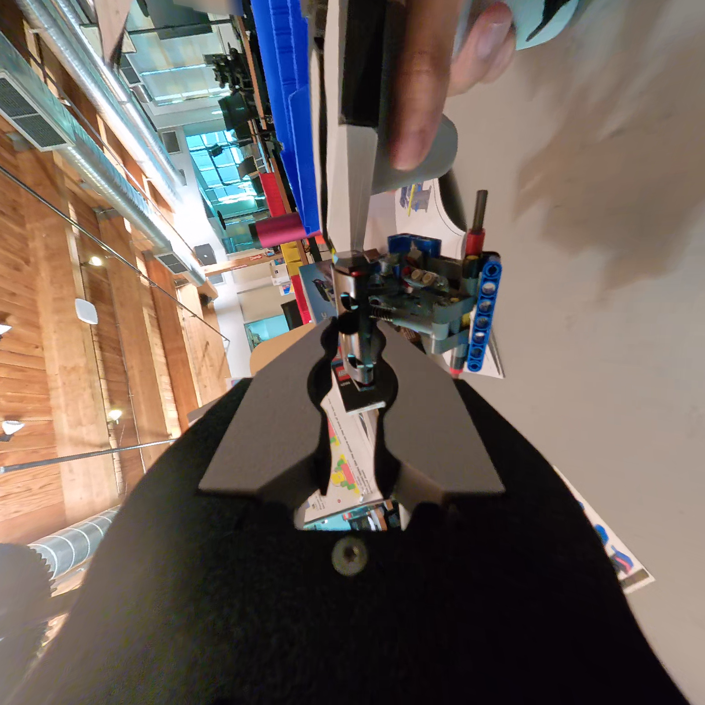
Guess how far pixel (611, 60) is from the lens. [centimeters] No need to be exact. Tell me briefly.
The camera is 13 centimeters from pixel (611, 60).
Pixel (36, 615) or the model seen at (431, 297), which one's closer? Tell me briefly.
The model seen at (431, 297) is closer to the camera.
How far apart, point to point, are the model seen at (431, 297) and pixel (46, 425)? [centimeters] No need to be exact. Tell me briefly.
It's about 405 centimeters.
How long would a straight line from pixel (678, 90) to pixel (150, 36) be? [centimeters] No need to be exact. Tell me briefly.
~787 centimeters
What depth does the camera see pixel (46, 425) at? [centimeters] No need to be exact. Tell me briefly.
I'd estimate 282 centimeters.
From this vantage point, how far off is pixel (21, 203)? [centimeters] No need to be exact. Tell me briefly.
Pixel (21, 203) sits about 328 centimeters away.
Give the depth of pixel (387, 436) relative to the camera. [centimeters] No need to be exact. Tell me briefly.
That's 8 centimeters.
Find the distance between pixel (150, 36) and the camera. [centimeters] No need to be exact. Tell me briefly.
About 493 centimeters.
